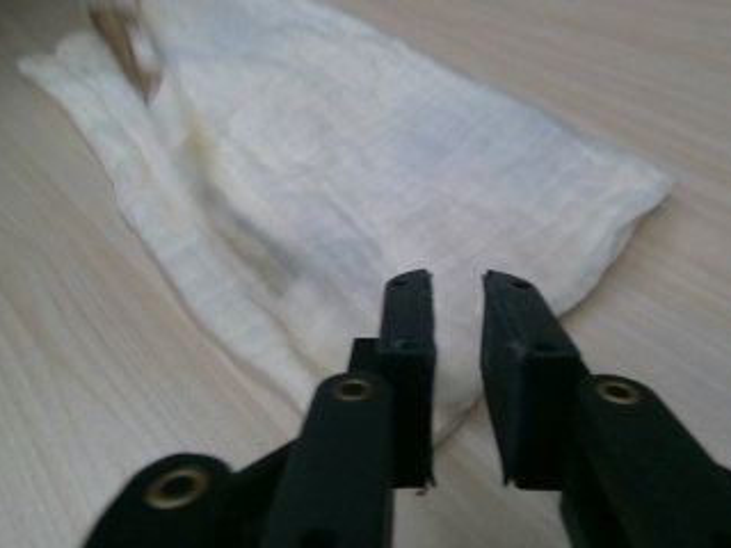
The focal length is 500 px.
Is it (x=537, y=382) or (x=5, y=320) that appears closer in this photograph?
(x=537, y=382)

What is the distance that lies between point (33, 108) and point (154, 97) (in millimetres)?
65

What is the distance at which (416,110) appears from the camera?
210 millimetres

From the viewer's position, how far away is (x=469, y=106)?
206 millimetres

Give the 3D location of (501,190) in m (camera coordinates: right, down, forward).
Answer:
(0.050, -0.031, 0.178)

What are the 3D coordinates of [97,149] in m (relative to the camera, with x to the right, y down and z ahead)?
(-0.120, -0.056, 0.233)

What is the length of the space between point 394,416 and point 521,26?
0.729ft

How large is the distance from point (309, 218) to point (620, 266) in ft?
0.360

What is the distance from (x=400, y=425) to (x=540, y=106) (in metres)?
0.170

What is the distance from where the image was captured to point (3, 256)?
20.6 cm

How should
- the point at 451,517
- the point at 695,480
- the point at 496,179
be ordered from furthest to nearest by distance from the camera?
1. the point at 496,179
2. the point at 451,517
3. the point at 695,480

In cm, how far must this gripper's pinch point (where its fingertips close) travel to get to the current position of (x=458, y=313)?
4.6

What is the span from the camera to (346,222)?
184mm

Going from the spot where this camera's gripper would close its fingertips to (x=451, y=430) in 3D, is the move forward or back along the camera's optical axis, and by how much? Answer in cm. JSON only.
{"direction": "forward", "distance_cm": 2.4}

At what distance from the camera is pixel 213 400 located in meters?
0.154

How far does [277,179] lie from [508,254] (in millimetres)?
97

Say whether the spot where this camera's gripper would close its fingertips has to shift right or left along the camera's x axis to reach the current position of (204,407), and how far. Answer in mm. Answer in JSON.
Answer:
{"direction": "left", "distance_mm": 66}

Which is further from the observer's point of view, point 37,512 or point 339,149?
point 339,149

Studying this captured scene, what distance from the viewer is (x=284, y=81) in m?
0.238

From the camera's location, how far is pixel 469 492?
126 mm

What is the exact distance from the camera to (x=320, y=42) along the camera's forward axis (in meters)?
0.250

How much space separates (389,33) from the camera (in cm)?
24.3

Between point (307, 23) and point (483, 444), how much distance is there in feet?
0.747

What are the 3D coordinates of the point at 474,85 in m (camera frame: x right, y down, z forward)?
(0.047, -0.082, 0.213)

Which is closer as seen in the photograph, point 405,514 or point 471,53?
point 405,514

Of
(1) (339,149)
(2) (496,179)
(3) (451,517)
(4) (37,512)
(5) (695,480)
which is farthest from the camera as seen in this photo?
(1) (339,149)

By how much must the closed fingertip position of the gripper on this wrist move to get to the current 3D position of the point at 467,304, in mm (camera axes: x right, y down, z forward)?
(14, 3, 45)
